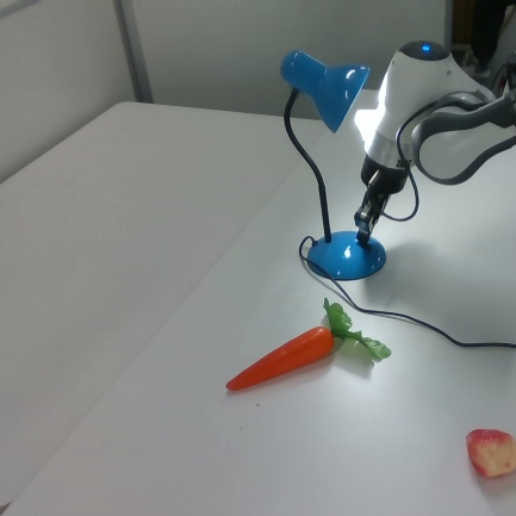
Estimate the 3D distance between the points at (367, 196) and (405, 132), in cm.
13.3
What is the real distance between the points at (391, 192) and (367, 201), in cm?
4.2
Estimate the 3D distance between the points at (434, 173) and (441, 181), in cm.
2.1
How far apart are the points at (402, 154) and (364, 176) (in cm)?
8.5
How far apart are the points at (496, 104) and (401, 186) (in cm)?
25.8
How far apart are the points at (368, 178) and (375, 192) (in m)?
0.025
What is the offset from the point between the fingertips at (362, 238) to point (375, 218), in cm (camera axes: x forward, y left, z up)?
-5.9, -2.1, 3.0
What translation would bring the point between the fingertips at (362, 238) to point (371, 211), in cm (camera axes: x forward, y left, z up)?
-8.3, -1.3, 3.9
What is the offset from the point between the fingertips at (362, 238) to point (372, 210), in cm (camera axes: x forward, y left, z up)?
-8.9, -1.4, 4.0
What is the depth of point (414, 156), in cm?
99.2
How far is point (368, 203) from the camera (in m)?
1.156
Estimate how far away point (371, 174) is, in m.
1.126
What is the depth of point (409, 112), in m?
1.031
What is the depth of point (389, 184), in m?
1.127
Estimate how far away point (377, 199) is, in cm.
114.9
